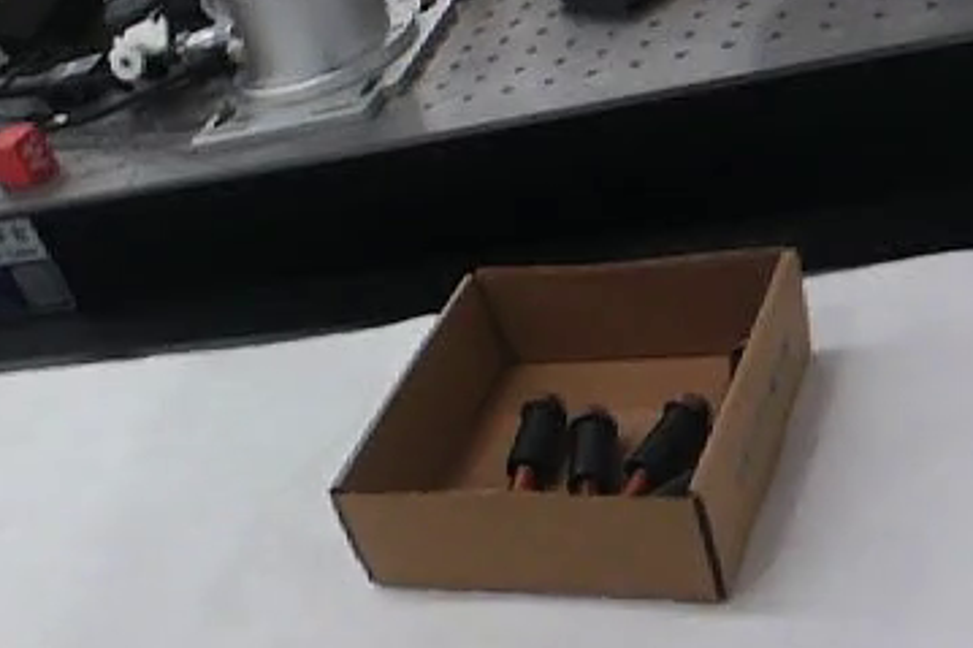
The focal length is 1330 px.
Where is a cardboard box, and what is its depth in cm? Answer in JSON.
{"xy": [624, 340], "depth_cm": 62.9}
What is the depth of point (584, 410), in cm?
59.8
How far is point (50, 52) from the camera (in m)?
1.099
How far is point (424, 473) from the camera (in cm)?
59.3
